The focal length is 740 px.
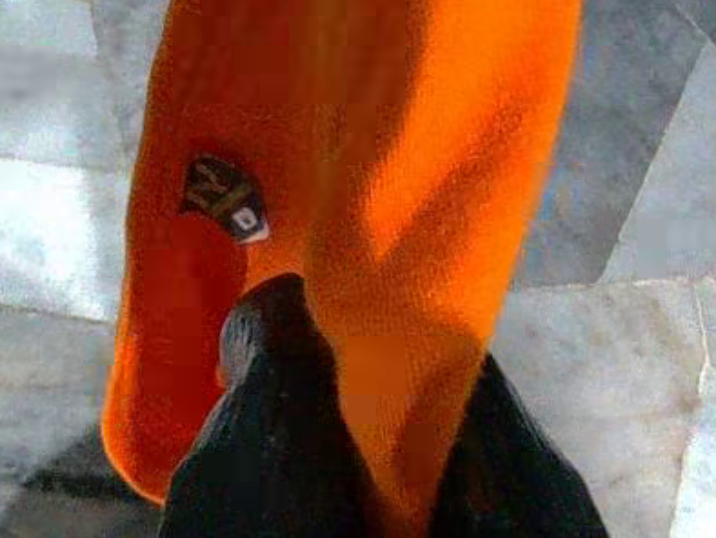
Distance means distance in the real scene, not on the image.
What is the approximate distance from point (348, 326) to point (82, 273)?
2.210 ft

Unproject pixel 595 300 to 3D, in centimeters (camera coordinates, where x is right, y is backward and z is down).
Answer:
(23.4, -75.4, 3.2)

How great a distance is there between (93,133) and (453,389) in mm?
740

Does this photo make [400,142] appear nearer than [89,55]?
Yes

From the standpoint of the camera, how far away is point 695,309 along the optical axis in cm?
77.1

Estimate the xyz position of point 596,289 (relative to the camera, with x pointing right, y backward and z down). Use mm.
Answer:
(237, -757, 22)

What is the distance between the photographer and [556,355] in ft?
2.399

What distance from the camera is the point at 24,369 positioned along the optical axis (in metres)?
0.647

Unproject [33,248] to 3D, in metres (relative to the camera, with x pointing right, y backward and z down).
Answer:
(-0.313, -0.684, -0.020)

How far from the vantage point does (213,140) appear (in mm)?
121

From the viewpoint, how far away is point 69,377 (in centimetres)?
65.0

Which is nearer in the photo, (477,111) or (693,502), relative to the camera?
(477,111)

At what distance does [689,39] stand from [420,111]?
2.995 feet

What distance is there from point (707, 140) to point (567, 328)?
0.271 m

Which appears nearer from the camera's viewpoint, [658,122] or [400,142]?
[400,142]

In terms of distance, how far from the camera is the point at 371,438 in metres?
0.060

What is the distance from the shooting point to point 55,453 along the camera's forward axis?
2.058 ft

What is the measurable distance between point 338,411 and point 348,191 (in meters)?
0.019

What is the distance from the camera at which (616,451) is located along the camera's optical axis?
2.350 ft

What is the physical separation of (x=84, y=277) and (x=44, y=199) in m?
0.093

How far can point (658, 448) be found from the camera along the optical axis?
28.53 inches
